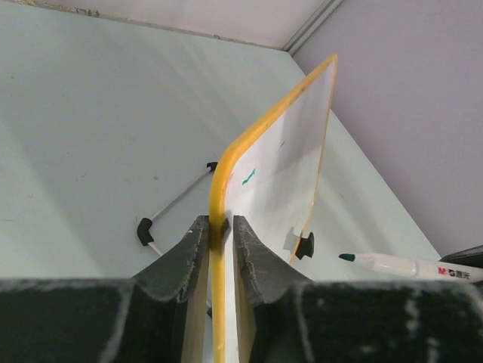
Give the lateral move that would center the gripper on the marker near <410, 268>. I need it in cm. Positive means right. 8.6
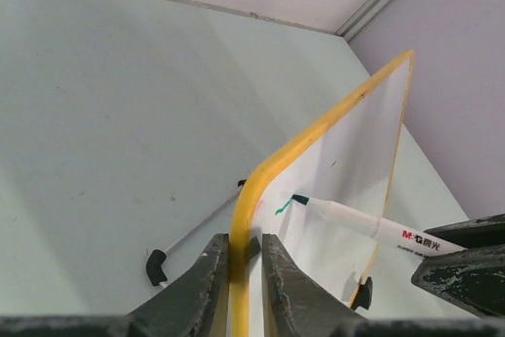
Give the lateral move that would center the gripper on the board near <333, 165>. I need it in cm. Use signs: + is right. 4.3
